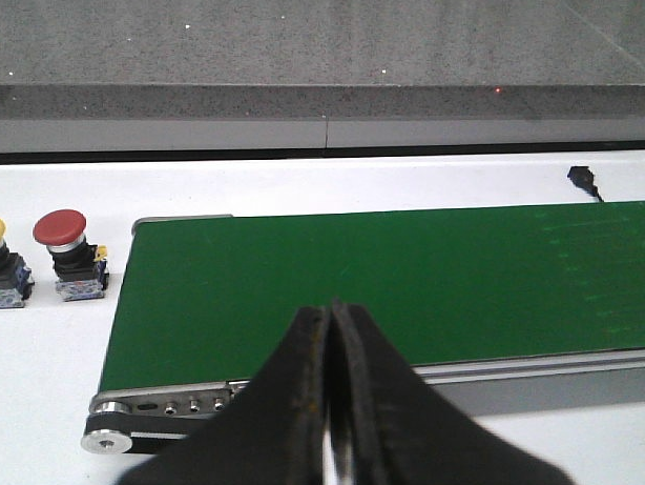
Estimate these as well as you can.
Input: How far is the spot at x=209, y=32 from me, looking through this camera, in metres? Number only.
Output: 0.629
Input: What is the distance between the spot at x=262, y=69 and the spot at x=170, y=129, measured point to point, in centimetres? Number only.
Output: 12.2
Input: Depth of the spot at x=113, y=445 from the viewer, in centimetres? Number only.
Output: 30.2
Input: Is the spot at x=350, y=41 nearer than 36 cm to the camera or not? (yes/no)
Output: No.
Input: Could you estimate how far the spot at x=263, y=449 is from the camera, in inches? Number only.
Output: 2.5
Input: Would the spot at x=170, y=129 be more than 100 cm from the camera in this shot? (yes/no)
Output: No.
